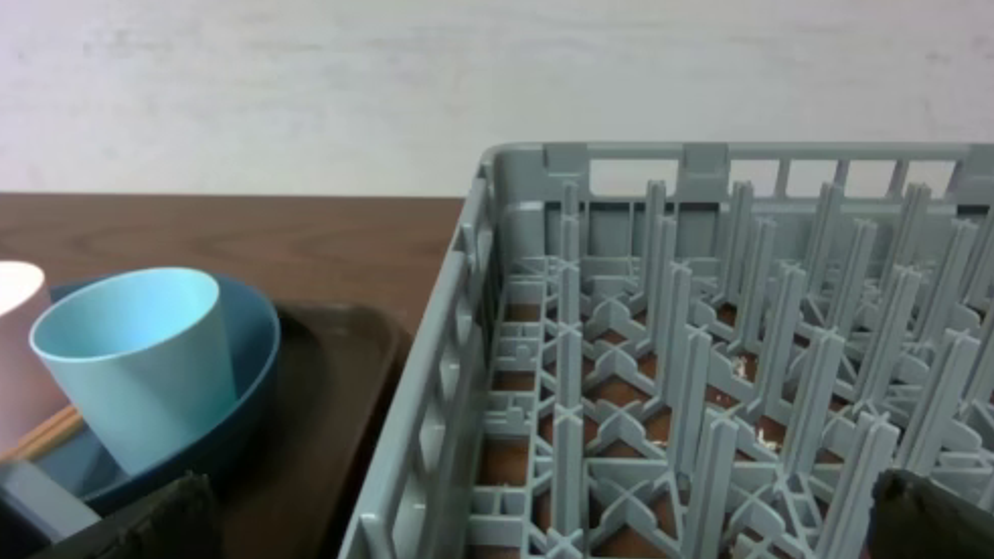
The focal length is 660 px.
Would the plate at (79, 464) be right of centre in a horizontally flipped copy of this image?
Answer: yes
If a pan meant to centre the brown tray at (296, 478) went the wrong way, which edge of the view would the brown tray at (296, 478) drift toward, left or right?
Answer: left
